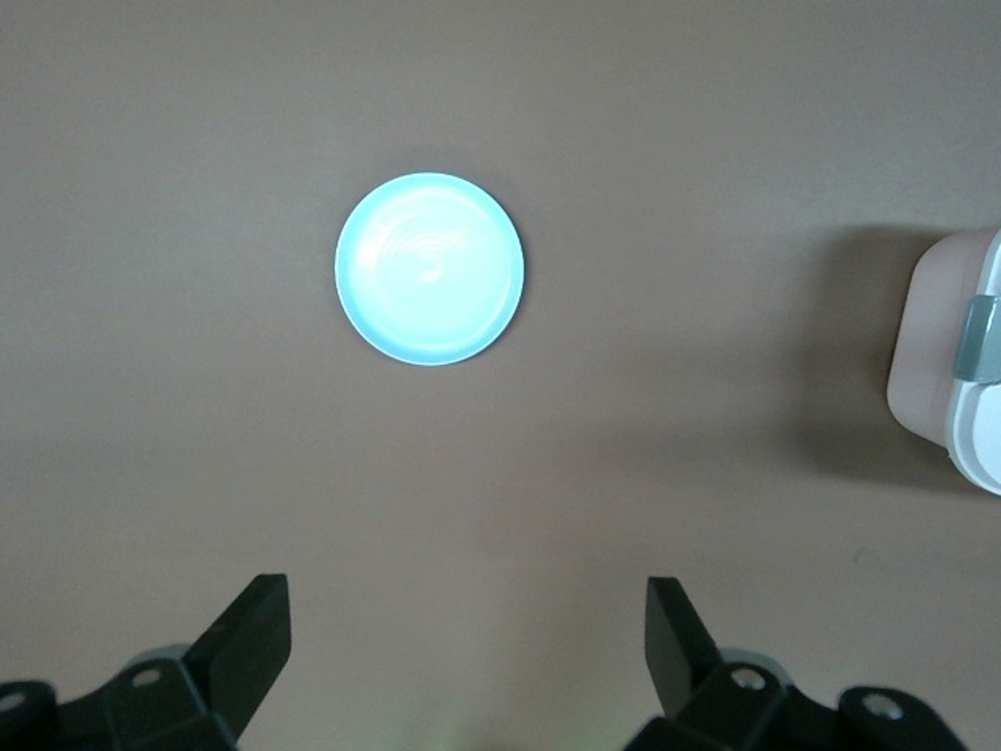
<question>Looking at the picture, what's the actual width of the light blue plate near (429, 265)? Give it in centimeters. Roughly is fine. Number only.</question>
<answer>18</answer>
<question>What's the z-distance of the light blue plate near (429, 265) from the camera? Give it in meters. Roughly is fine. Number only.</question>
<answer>0.60</answer>
